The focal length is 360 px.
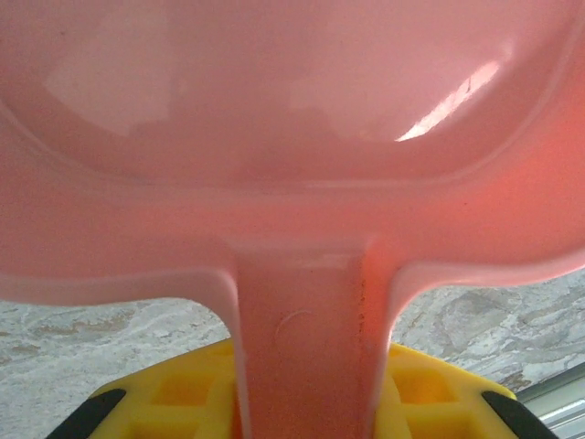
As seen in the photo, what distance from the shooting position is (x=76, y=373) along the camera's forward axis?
0.14 meters

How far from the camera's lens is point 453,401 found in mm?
63

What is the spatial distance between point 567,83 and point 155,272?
0.307ft

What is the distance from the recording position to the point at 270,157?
86mm

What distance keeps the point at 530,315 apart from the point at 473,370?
0.04 meters

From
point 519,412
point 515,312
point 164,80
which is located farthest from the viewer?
point 515,312

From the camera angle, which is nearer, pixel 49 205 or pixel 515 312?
pixel 49 205

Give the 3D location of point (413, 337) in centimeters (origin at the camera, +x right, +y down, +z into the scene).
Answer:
(4.7, 4.7, 14.3)

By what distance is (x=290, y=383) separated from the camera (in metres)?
0.06

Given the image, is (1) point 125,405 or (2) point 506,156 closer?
(1) point 125,405

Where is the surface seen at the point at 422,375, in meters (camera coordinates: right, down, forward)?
(0.025, 0.031, 0.071)

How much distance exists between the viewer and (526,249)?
0.213 ft

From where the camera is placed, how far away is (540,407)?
0.20m

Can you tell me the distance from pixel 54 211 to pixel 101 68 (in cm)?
3.3

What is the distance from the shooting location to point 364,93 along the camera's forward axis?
84mm

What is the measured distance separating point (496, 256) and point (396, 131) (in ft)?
0.13

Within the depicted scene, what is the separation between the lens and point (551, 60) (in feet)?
0.27

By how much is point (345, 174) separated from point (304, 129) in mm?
14

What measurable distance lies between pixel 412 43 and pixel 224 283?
0.07 meters

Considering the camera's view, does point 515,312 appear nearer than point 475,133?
No

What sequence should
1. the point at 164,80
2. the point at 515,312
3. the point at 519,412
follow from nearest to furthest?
1. the point at 519,412
2. the point at 164,80
3. the point at 515,312

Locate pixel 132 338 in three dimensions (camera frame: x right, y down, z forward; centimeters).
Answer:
(-5.9, 4.3, 12.9)

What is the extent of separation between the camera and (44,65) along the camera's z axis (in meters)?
0.08
